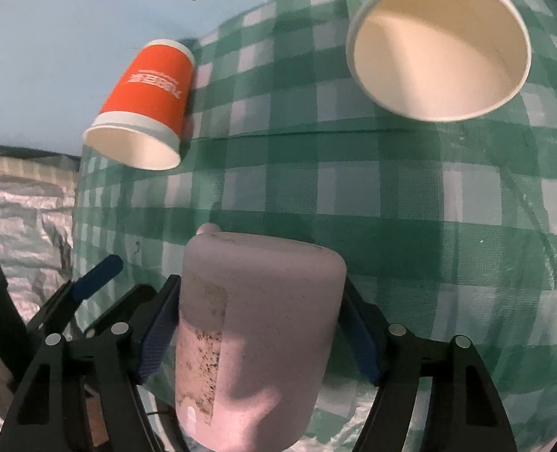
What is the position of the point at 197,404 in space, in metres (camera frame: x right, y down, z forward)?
(-0.030, 0.071, 0.075)

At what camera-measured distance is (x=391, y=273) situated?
0.376ft

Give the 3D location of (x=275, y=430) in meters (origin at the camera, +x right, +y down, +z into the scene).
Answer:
(0.001, 0.080, 0.073)

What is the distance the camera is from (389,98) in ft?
0.329

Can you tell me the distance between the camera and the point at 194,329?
0.255 ft

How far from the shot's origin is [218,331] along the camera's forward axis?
0.241 ft

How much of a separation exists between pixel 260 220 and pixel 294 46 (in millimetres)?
132

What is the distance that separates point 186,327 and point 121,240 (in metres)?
0.223

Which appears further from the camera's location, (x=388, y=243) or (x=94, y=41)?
(x=94, y=41)

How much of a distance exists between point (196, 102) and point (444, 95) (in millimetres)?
197

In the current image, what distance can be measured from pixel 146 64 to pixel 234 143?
10.6 centimetres

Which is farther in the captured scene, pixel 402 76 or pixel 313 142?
pixel 313 142

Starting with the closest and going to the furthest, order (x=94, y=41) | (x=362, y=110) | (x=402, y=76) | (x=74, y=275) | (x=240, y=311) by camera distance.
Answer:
(x=240, y=311) < (x=402, y=76) < (x=362, y=110) < (x=94, y=41) < (x=74, y=275)

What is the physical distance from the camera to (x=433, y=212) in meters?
0.106

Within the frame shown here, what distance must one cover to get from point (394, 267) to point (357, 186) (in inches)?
1.82

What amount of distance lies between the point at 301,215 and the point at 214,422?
114mm

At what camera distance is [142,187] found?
9.02 inches

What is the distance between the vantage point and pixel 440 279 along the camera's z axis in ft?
0.333

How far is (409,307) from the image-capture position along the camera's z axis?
0.108m

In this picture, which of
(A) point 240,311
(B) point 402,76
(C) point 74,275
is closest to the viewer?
(A) point 240,311

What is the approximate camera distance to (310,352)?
0.263 ft

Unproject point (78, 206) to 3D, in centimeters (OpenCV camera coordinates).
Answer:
(-38.5, -3.5, 36.3)

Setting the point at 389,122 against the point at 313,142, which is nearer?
the point at 389,122
